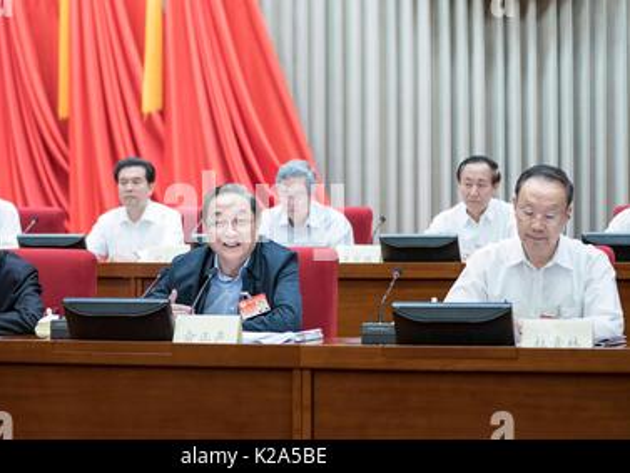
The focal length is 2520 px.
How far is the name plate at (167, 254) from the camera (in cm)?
1090.6
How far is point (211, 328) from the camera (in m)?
5.773
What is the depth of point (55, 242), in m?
10.219
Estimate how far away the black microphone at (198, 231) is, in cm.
1089.1
